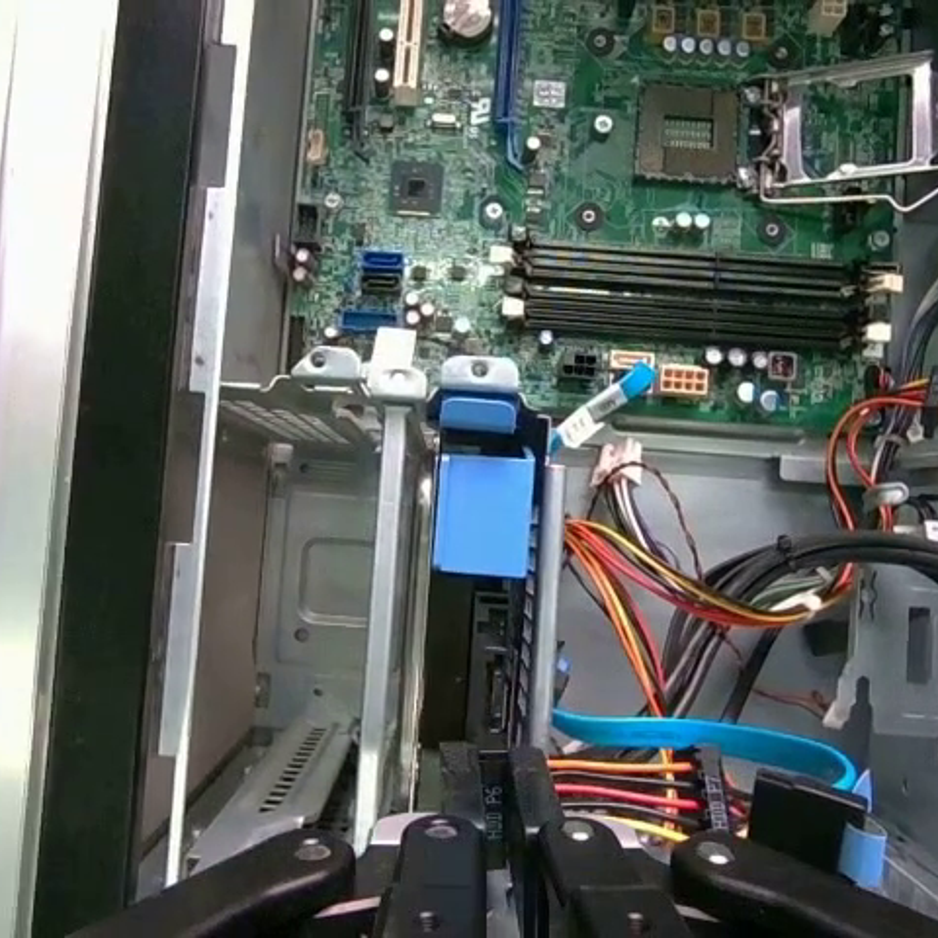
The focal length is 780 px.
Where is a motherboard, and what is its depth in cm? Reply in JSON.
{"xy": [528, 170], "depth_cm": 32.3}
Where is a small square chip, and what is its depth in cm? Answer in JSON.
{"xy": [415, 194], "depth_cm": 32.2}
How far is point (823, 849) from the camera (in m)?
0.12
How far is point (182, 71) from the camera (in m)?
0.16
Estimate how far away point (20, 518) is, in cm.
34.0
